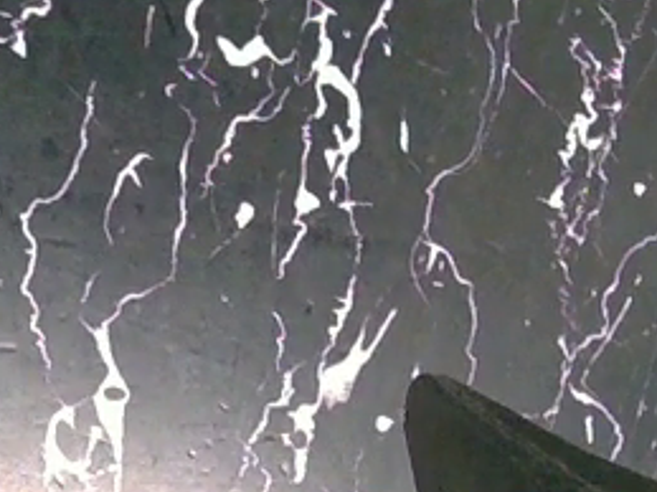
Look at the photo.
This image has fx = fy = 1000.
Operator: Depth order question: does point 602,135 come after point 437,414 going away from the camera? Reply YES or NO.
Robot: YES
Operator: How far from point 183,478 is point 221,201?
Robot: 87 millimeters
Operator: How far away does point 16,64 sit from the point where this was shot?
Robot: 257 millimeters
